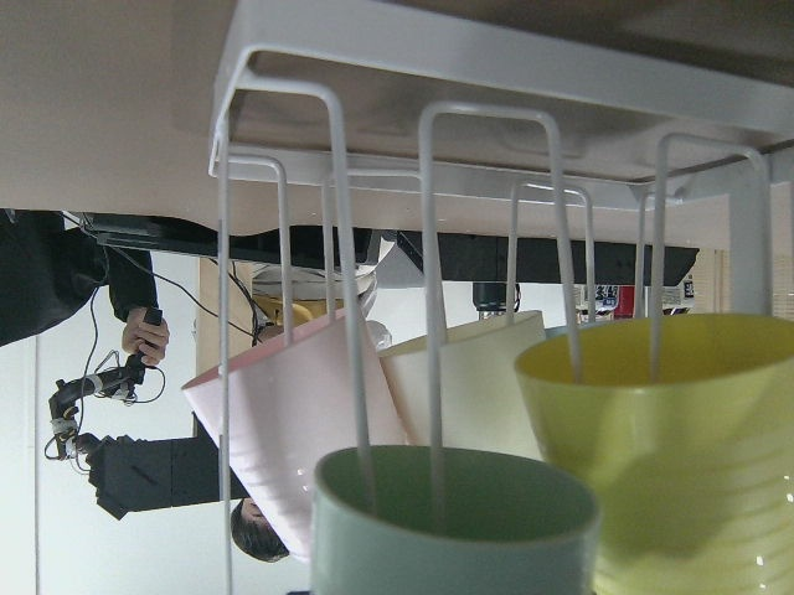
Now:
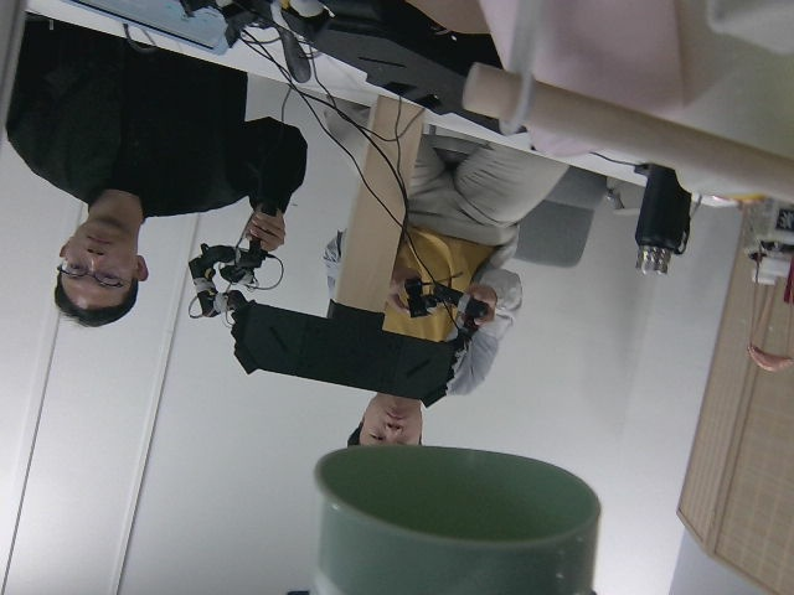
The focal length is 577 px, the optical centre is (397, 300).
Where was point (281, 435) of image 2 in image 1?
[180, 520]
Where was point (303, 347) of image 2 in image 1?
[173, 476]
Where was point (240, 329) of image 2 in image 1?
[98, 475]
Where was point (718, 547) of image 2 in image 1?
hidden
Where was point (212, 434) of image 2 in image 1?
[103, 539]
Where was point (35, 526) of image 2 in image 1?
out of view
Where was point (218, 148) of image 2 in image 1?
[39, 263]
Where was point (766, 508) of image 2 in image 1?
hidden
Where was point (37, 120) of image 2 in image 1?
out of view
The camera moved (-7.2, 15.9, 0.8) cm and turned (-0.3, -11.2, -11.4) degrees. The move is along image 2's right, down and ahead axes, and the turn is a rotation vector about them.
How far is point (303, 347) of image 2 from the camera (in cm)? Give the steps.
Same point in image 1: (173, 476)
Lens distortion: small
With the camera's turn undone = (173, 476) rotated by (0.3, 11.2, 11.4) degrees = (267, 428)
Parallax in y = 428 - 347 = 81 px
Pixels from centre = 428 - 300 = 128 px
Depth = (focal length × move down - pixels from centre × move ahead) / parallax = (577 × 15.9 - 128 × 0.8) / 81 = (9174.3 - 102.4) / 81 = 9071.9 / 81 = 112.0 cm
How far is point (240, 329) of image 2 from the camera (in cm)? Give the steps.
Same point in image 1: (98, 475)
Lens distortion: small
With the camera's turn undone = (98, 475) rotated by (0.3, 11.2, 11.4) degrees = (204, 411)
Parallax in y = 411 - 329 = 82 px
Pixels from centre = 411 - 300 = 111 px
Depth = (focal length × move down - pixels from centre × move ahead) / parallax = (577 × 15.9 - 111 × 0.8) / 82 = (9174.3 - 88.8) / 82 = 9085.5 / 82 = 110.8 cm
